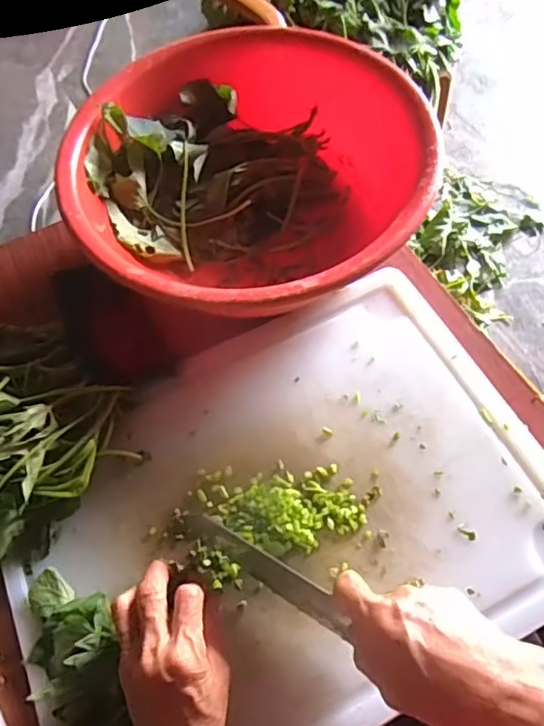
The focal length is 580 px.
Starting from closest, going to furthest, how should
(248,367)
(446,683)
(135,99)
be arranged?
(446,683)
(248,367)
(135,99)

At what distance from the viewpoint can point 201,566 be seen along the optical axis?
44.4cm

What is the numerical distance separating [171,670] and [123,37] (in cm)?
166.4

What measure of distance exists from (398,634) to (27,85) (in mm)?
1600

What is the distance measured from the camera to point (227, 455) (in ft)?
1.619

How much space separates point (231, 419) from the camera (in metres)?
0.511

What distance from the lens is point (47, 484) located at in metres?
0.457

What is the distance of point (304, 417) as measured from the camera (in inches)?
19.94

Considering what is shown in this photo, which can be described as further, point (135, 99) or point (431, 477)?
point (135, 99)

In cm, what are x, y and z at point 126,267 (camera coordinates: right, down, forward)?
(-12.1, -7.9, 47.6)

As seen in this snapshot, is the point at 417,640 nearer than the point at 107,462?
Yes

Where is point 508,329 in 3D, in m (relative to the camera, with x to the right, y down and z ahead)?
(0.447, -0.064, 1.090)

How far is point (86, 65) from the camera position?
151.1cm

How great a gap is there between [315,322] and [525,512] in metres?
0.244

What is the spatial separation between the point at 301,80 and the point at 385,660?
1.829ft

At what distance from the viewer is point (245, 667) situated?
0.419m

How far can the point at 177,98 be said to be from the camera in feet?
2.026

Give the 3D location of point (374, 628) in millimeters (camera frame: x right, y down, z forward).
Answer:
(59, 152, 331)

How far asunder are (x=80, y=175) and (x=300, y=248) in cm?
22.6

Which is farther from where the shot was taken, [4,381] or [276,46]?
[276,46]

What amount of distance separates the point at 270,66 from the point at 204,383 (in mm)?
353

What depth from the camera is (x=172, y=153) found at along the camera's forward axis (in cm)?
59.6

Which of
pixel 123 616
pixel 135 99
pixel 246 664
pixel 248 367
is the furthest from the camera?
pixel 135 99
